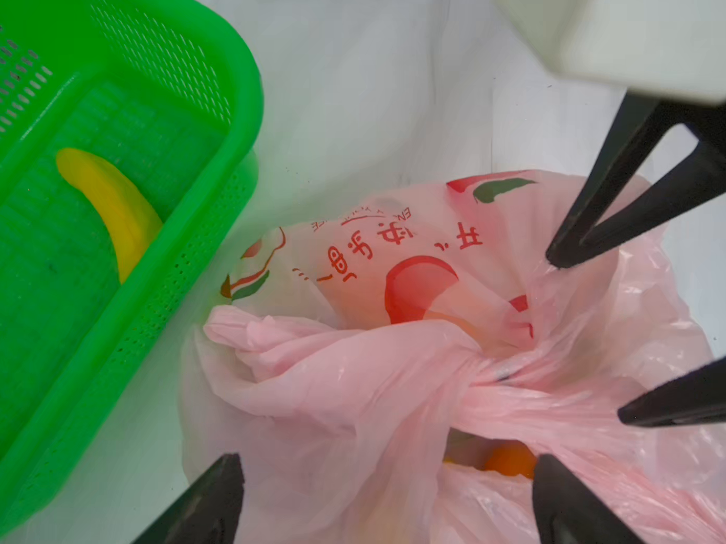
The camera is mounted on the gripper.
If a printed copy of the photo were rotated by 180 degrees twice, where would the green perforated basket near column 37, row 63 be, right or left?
left
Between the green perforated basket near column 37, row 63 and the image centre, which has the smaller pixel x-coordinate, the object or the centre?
the object
